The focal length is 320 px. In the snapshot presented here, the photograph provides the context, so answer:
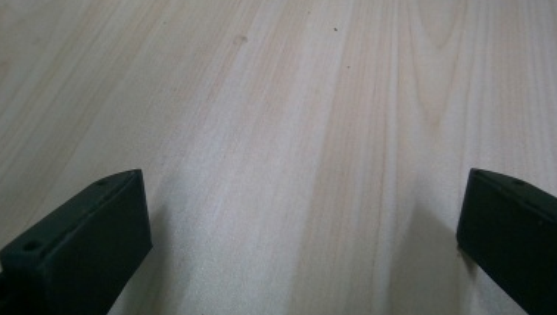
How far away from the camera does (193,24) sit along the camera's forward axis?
13.8 cm

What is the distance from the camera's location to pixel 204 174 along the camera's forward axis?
0.105 metres

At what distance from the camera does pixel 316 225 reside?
99 millimetres

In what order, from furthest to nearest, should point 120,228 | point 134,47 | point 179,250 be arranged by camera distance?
point 134,47 > point 179,250 > point 120,228

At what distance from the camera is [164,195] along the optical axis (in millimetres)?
102

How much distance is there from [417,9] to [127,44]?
5.04 inches

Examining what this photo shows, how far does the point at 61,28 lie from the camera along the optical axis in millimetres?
135

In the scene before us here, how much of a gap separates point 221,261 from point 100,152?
5.7cm

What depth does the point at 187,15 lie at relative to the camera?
0.460 ft

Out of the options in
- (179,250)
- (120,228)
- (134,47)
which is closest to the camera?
(120,228)

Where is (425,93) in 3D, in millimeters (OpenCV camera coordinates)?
(56, -25, 124)

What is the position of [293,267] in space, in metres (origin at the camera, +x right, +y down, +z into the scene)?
(0.004, 0.032, 0.093)

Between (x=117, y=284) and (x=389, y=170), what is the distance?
86mm

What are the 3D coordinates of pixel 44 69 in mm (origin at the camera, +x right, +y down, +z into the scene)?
(-93, -35, 124)

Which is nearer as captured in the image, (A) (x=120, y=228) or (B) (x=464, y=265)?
(A) (x=120, y=228)

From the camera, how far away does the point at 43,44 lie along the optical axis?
0.130 m

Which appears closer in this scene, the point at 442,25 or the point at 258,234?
the point at 258,234

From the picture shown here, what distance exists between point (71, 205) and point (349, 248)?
7.3 cm

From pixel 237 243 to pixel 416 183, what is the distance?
6.1 cm

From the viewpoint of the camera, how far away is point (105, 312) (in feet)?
0.219

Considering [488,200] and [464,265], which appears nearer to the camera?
[488,200]

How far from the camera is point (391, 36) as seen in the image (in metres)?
0.137

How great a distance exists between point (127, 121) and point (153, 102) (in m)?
0.012
